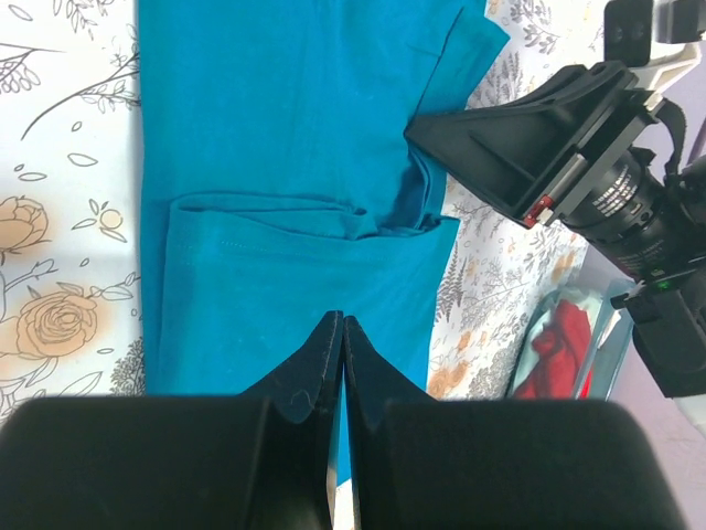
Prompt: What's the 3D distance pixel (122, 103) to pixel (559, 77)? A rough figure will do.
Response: 25 cm

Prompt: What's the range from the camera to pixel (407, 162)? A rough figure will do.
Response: 26 cm

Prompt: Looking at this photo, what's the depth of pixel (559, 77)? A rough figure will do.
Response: 27 cm

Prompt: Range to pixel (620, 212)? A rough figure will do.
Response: 26 cm

